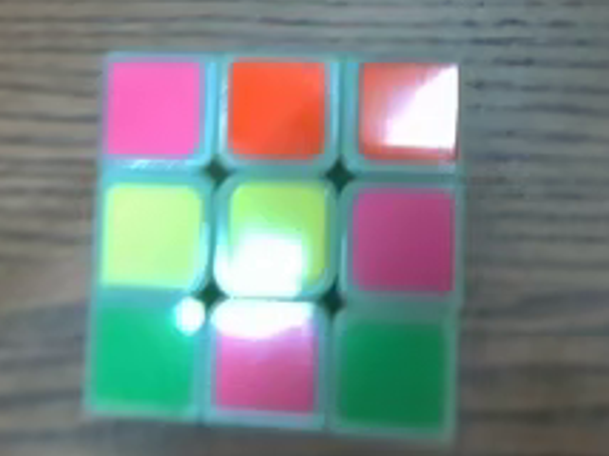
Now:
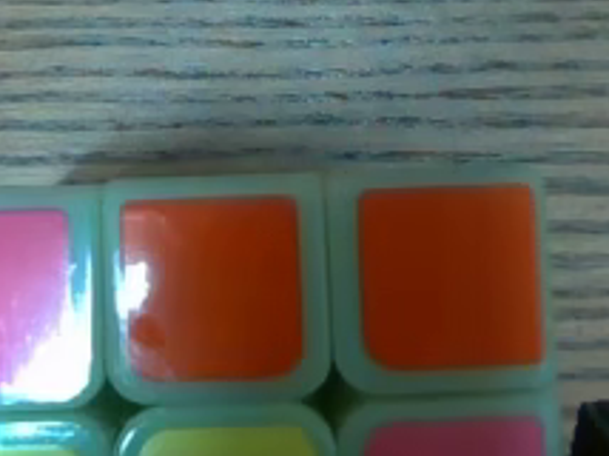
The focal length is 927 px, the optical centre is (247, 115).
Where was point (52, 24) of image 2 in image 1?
out of view
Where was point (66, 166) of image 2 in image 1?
hidden
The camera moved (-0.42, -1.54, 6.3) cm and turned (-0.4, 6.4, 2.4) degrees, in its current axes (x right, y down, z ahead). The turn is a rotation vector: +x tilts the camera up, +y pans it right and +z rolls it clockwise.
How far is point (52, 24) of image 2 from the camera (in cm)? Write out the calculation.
Same point in image 1: out of view, so can't triangulate
Depth by eye ≈ 13.5 cm
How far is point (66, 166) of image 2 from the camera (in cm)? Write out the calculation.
Same point in image 1: hidden, so can't triangulate
Depth by eye ≈ 13.3 cm
